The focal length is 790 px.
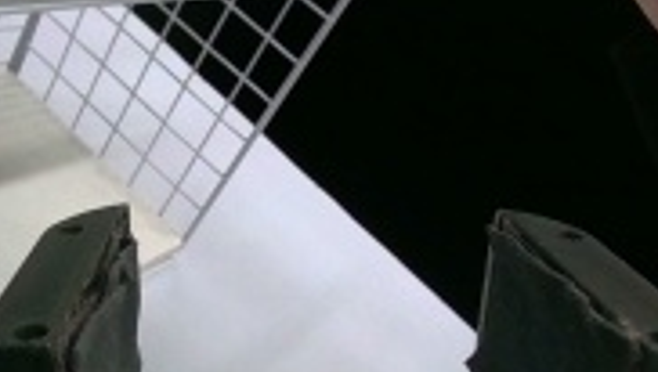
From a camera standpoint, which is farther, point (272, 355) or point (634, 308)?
point (272, 355)

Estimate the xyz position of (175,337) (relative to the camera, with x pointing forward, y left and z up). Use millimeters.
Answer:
(398, 80, -79)

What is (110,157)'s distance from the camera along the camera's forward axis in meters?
0.462

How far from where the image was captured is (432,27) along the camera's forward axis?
802 millimetres

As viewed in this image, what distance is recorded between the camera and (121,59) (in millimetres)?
552

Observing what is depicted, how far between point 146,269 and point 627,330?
1.178 feet

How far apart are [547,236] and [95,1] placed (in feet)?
0.480

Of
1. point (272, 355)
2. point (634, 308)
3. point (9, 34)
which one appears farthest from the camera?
point (9, 34)

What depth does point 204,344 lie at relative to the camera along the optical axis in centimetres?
40.5

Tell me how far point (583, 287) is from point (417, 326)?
0.463m

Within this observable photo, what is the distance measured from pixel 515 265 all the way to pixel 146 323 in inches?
12.67

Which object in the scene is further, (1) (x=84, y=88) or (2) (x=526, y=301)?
(1) (x=84, y=88)

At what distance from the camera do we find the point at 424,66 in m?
0.811

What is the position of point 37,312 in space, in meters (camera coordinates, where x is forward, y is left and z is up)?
(0.073, 0.029, -0.012)

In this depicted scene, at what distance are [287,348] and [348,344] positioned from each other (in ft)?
0.168

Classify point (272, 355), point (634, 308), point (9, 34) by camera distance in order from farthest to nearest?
1. point (9, 34)
2. point (272, 355)
3. point (634, 308)

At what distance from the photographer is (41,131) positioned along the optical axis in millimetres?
434

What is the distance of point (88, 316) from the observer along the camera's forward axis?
0.078 metres

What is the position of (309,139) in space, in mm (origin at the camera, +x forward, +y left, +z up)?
(869, 25, 50)

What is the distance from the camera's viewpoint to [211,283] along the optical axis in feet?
1.462

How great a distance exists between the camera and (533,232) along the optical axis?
101 millimetres

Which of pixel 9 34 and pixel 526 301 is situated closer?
pixel 526 301
